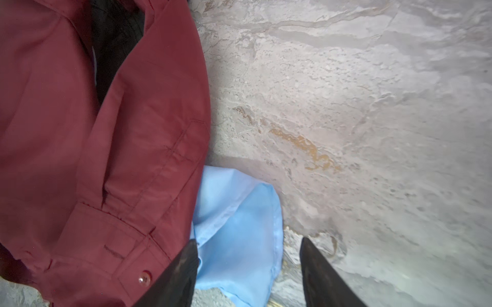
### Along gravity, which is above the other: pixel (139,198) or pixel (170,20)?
Pixel (170,20).

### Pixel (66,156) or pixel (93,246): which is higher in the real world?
Pixel (66,156).

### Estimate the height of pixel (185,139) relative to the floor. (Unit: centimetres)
4.3 cm.

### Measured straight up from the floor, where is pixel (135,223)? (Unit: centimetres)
5.3 cm.

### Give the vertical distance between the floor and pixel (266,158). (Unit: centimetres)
0.0 cm.

